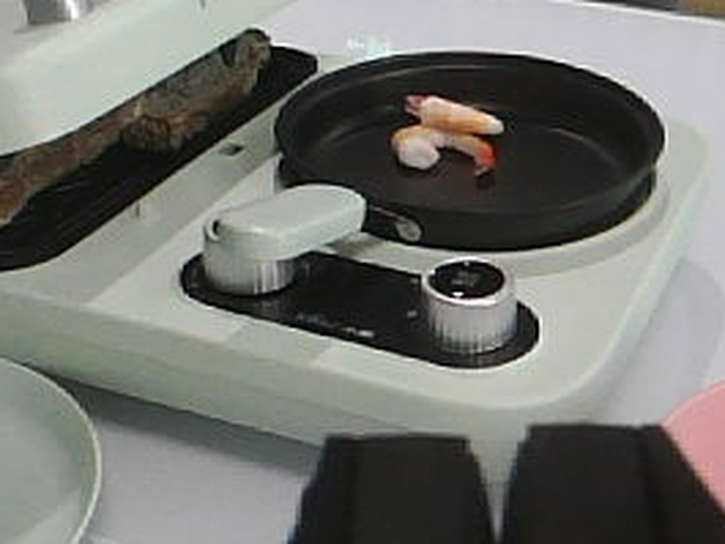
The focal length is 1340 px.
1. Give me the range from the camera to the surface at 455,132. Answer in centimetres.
58.4 cm
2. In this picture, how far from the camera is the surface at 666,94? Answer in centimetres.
78.9 cm
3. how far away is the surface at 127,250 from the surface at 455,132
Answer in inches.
6.2 in
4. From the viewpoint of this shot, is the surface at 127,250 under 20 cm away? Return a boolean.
False
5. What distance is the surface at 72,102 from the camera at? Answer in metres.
0.470 m
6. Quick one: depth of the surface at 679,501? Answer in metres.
0.100 m
